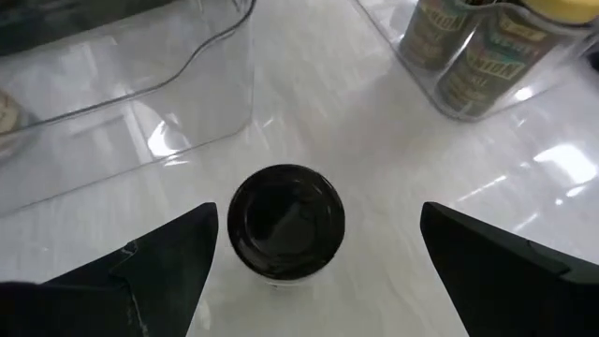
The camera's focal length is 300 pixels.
- Which direction, right or left, gets the olive-labelled jar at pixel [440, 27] over to the black lid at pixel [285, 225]?
- left
- compared to the black lid, is the olive-labelled jar closer to or farther from the camera?
- farther
- The black lid won't move. To reach it, does the olive-labelled jar go up or down in the image?
- down
